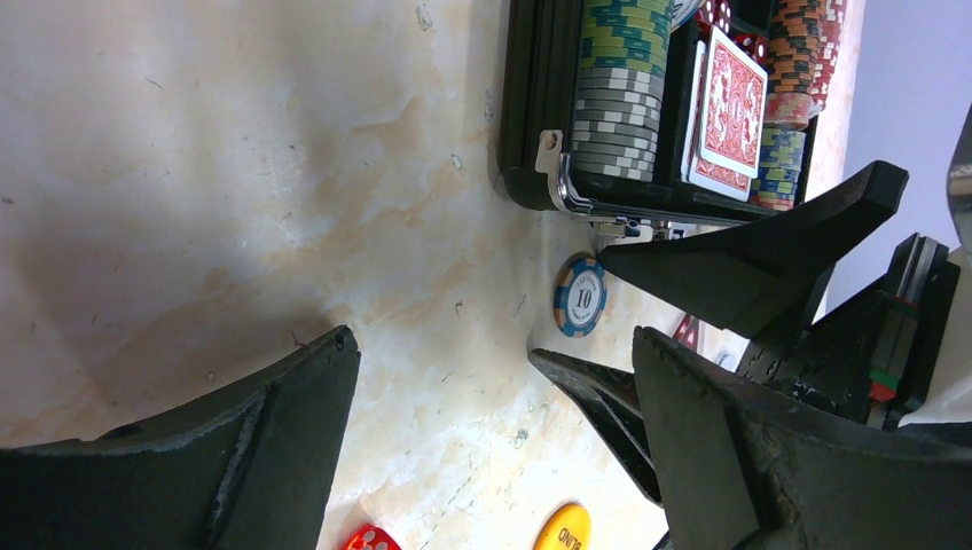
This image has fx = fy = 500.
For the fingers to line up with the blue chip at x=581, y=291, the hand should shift 4.2cm right.
